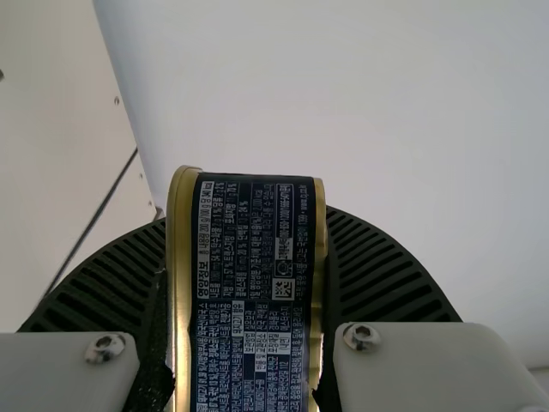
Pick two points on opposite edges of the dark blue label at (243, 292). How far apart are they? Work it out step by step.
Physical span ≈ 3.5 cm
Edges: (193, 292), (310, 294)
Apparent span = √((310 − 193)² + (294 − 292)²) = 117 px
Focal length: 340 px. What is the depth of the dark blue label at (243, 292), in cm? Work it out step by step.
Distance = focal length × physical span / apparent span = 340 × 3.5 / 117 = 10.2 cm
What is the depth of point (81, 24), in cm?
52.6
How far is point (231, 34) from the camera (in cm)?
57.2
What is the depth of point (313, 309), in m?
0.102
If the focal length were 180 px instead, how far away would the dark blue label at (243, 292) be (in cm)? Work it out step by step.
Distance = focal length × physical span / apparent span = 180 × 3.5 / 117 = 5.4 cm
